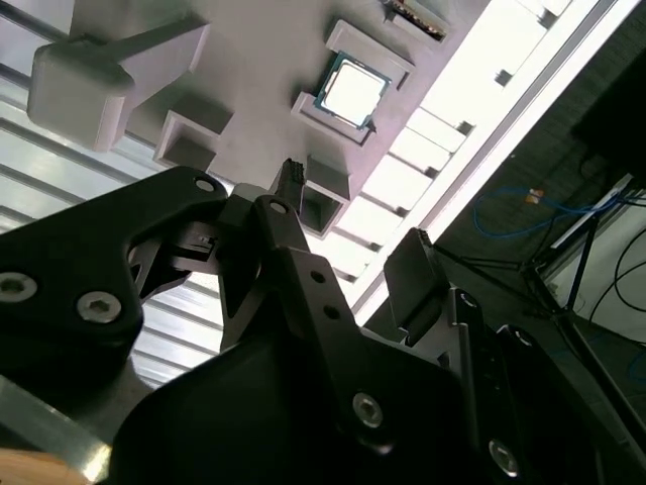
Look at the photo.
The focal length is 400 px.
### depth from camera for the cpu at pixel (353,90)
25.4 cm

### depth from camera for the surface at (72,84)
13.2 cm

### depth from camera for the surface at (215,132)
24.4 cm

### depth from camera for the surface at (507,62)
26.2 cm

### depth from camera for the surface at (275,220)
10.7 cm

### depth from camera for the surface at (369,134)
27.2 cm

